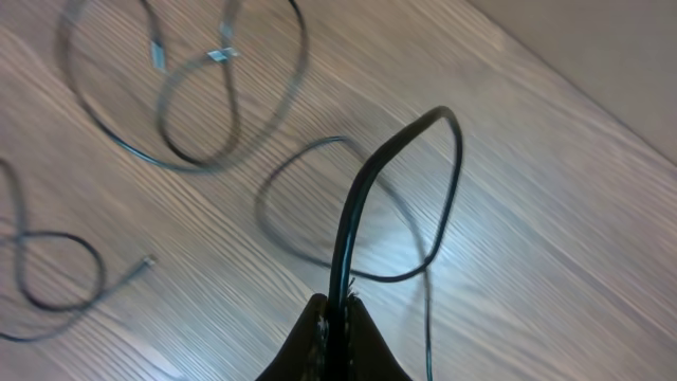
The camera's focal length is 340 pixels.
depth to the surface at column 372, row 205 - 391 millimetres
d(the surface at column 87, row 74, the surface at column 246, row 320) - 340 millimetres
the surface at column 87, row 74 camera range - 399 millimetres
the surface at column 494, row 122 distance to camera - 400 millimetres
